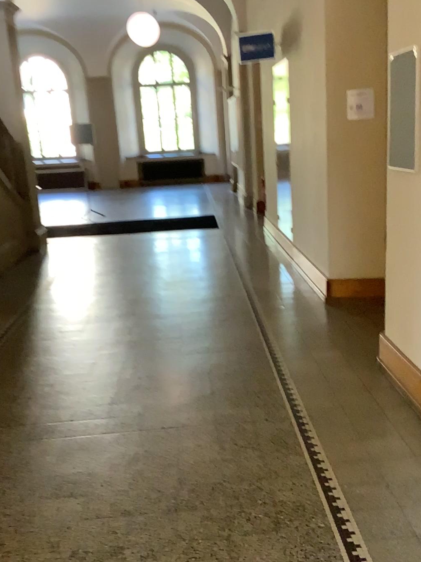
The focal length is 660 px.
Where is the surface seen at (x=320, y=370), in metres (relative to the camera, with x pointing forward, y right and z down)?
(4.16, 0.70, 0.56)

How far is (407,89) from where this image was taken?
3.39m

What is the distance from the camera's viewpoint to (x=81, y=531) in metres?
2.60

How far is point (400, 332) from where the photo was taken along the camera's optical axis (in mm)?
3688

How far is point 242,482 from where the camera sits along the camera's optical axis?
290 centimetres

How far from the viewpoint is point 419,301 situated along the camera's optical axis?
3446mm

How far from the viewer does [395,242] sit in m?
3.64

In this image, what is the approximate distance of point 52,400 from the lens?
3.96 m

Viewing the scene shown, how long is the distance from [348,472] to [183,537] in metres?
0.83

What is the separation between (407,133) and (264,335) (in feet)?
6.55

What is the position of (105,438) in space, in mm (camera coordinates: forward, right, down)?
(3422, -544, 818)

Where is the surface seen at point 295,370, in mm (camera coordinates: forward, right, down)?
(4190, 543, 568)

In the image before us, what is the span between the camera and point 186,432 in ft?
11.3

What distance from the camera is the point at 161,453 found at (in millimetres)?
3214
